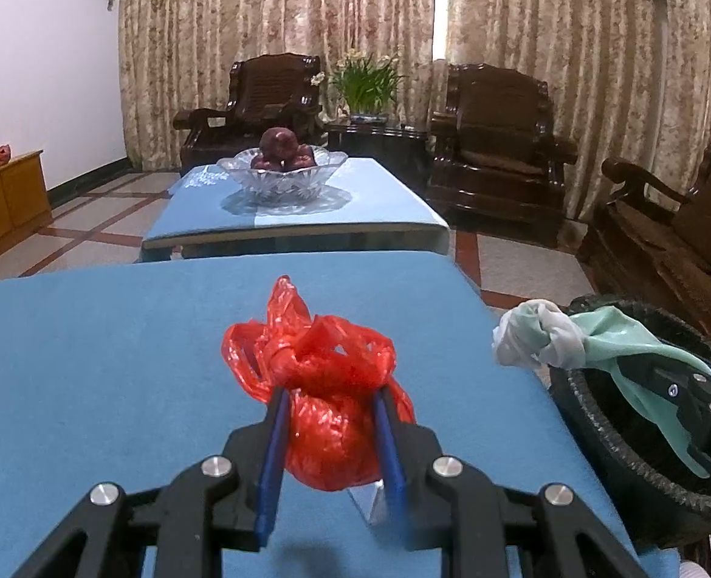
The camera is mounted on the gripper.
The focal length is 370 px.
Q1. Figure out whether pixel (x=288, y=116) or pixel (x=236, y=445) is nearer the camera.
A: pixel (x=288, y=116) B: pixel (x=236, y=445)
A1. B

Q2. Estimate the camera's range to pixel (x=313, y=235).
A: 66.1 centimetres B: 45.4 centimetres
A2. A

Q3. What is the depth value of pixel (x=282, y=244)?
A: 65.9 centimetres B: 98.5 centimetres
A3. A

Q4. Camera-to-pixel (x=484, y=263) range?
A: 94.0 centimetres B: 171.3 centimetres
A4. B

